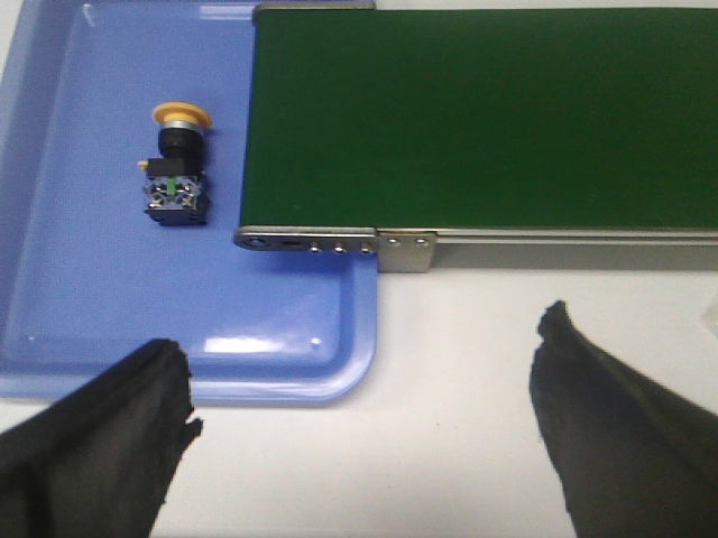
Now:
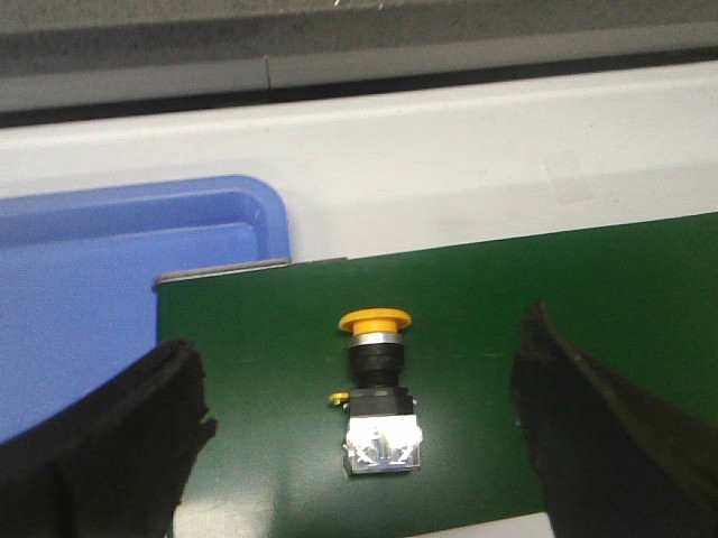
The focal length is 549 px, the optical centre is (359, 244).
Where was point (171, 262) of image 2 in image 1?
hidden
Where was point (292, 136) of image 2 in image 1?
out of view
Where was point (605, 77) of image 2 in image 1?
out of view
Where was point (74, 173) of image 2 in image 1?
out of view
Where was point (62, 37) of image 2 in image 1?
out of view
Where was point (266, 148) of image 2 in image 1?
out of view
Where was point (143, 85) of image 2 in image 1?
out of view
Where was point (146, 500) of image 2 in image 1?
on the gripper
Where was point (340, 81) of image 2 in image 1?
out of view
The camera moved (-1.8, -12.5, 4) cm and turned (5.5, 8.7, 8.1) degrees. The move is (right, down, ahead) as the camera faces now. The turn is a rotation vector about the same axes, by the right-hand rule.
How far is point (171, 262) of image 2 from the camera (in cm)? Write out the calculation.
Same point in image 1: hidden, so can't triangulate
Estimated depth ≈ 38.2 cm
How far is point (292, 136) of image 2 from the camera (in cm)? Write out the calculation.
Same point in image 1: out of view, so can't triangulate
Estimated depth ≈ 44.0 cm
